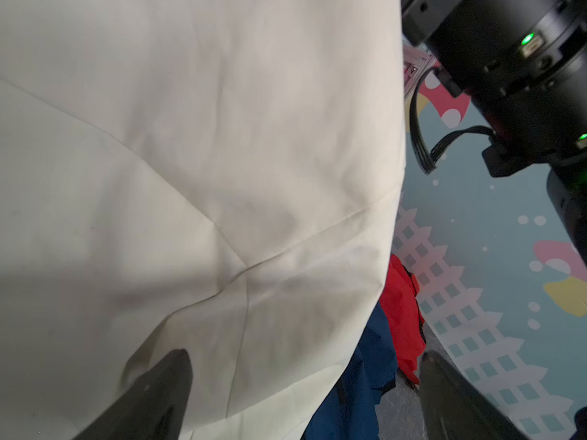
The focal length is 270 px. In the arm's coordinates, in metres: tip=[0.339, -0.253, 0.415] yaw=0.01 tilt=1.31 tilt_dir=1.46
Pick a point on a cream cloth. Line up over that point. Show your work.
Cream cloth: at (124, 149)
Spot straight below the gripper: (256, 408)
Offset right in the image ≈ -0.086 m
Offset up in the image ≈ 0.065 m
Image right, in the arm's axes = (cos(yaw), sin(yaw)) = (cos(0.01), sin(0.01)) = (1.000, 0.010)
Image up, in the arm's axes = (-sin(yaw), cos(yaw)) = (-0.010, 1.000)
Move = offset right * image right + offset up * image up = -0.086 * (1.000, 0.010) + 0.065 * (-0.010, 1.000) = (-0.087, 0.064) m
Target = tip + move = (0.339, -0.253) + (-0.087, 0.064) = (0.252, -0.189) m
Length of the move = sqrt((-0.087)^2 + 0.064^2) = 0.108 m
Lined up before the move (within 0.02 m)? 0.108 >= 0.02, so no
